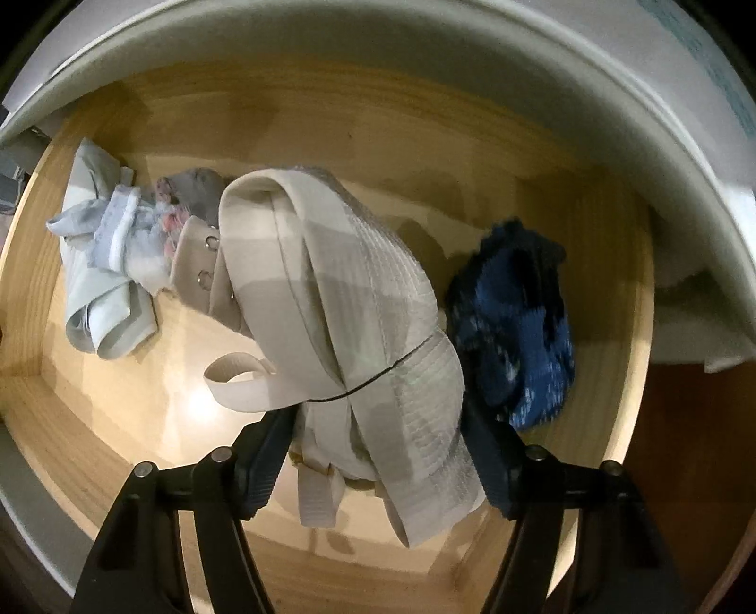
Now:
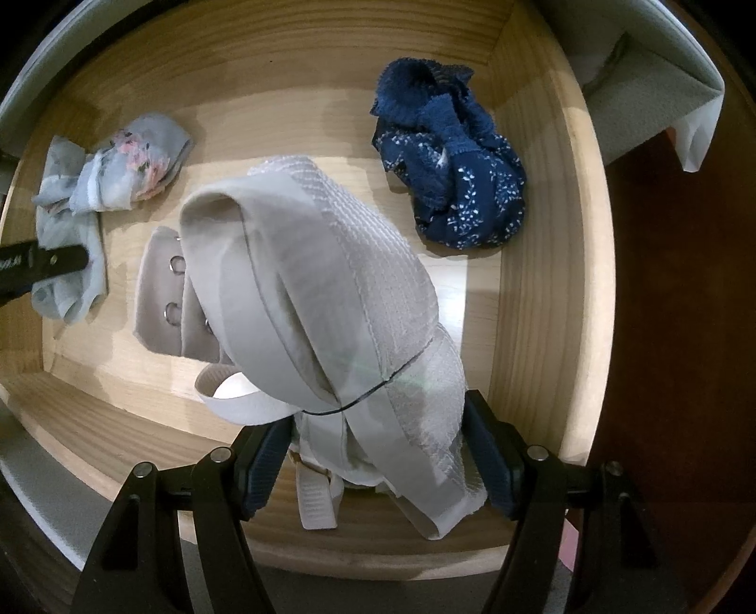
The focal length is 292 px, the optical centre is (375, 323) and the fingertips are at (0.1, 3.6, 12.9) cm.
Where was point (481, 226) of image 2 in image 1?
[528, 418]
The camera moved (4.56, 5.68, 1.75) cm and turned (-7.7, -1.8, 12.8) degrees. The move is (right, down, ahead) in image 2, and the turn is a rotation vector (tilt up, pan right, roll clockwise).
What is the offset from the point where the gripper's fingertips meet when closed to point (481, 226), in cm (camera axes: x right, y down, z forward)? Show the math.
In image 1: (528, 418)
Lens distortion: too large to triangulate
Depth by eye ≈ 11.9 cm
Right of the camera ≈ 4.7 cm
Down from the camera ≈ -4.3 cm
Offset = (right, down, depth) - fingertips = (4.7, -4.3, 11.9) - (0.1, 3.6, 12.9) = (4.6, -7.9, -1.0) cm
Between the fingers? no
